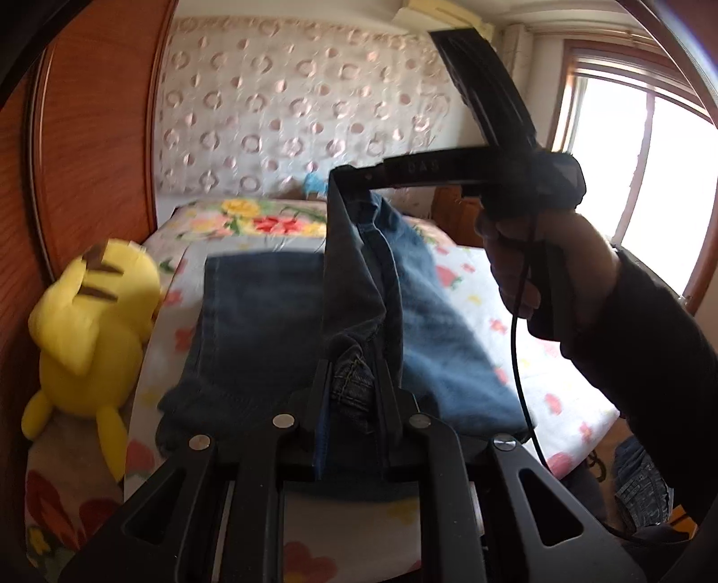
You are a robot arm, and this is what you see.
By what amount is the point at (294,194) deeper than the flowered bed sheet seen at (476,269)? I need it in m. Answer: 1.42 metres.
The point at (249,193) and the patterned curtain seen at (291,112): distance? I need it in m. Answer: 0.66 metres.
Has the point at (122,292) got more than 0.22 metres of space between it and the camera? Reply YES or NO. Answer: YES.
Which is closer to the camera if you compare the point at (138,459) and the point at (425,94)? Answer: The point at (138,459).
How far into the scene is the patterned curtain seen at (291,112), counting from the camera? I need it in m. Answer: 1.55 metres.
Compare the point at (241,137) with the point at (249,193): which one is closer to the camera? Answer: The point at (241,137).
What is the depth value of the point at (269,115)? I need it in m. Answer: 1.52 metres.
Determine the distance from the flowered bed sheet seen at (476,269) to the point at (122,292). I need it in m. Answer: 0.67 metres.
